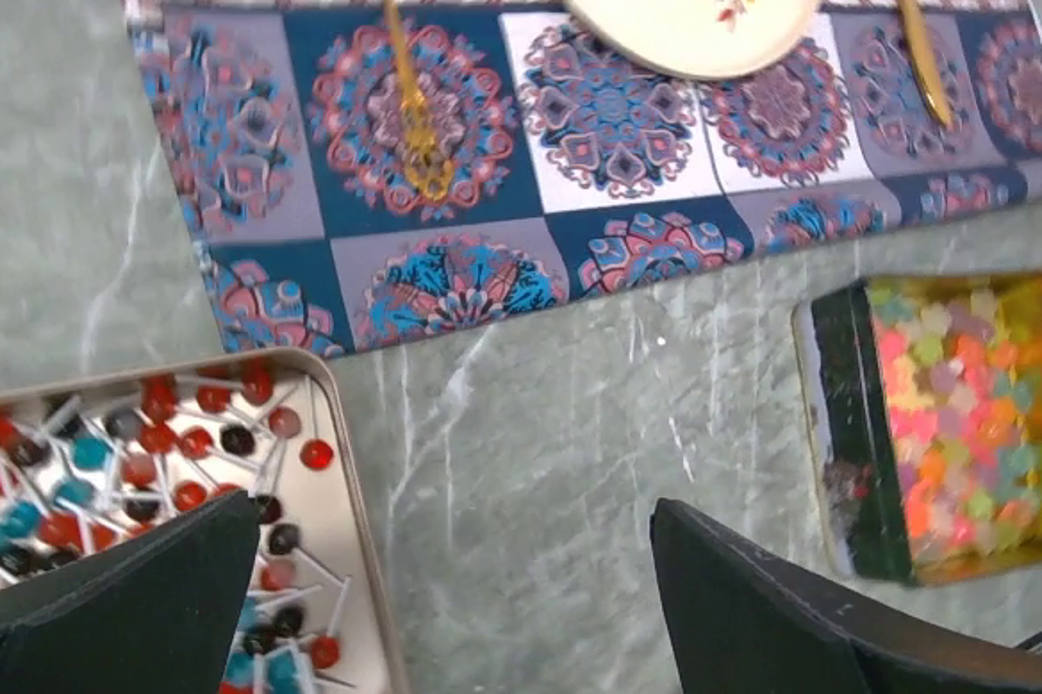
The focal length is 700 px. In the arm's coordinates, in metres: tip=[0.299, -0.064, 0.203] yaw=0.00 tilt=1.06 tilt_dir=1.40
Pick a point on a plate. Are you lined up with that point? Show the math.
Plate: at (684, 36)
Going straight down, the gripper lands at: (351, 525)
Offset right in the image: about 0.179 m
Offset up in the image: about 0.287 m
Image right, in the arm's axes = (cos(yaw), sin(yaw)) = (cos(0.00), sin(0.00)) = (1.000, 0.000)
Image up, in the arm's axes = (-sin(yaw), cos(yaw)) = (0.000, 1.000)
Move = offset right * image right + offset up * image up = 0.179 * (1.000, 0.000) + 0.287 * (0.000, 1.000) = (0.179, 0.287) m
Target = tip + move = (0.299, -0.064) + (0.179, 0.287) = (0.478, 0.223) m
Distance to move = sqrt(0.179^2 + 0.287^2) = 0.338 m
Lined up (within 0.02 m)? 0.338 >= 0.02, so no
